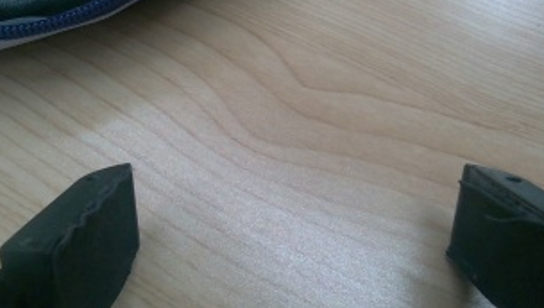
How far from the spot at (29, 119) is the spot at (398, 133) in cm?
=> 11.3 cm.
Which of the spot at (528, 301) and the spot at (29, 119) is the camera farther from?
=> The spot at (29, 119).
Camera-to-spot at (337, 90) range in cm?
=> 12.6 cm.
Along the viewing direction, how far away is the spot at (398, 133) in cm?
=> 11.8 cm.
Of the spot at (500, 42) and the spot at (197, 292), which lies nearer to the camera?
=> The spot at (197, 292).
distance from camera to the spot at (104, 74) in cm?
=> 12.7 cm.
Distance of the spot at (197, 292) relative to the spot at (528, 301) in cm?
=> 6.9 cm.
